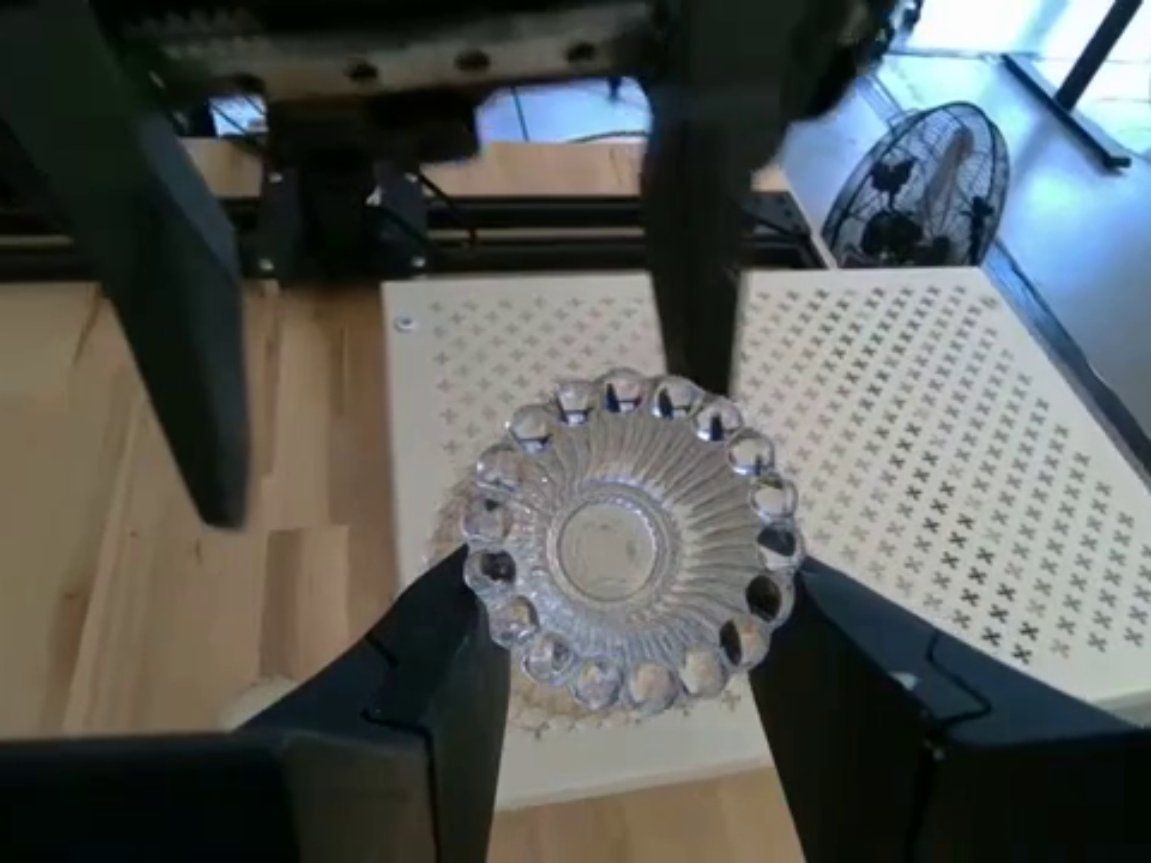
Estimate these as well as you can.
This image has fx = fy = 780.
- I'd like to know the width of the round holder.
- 3.8 cm
- Camera distance of the round holder?
- 8.9 cm
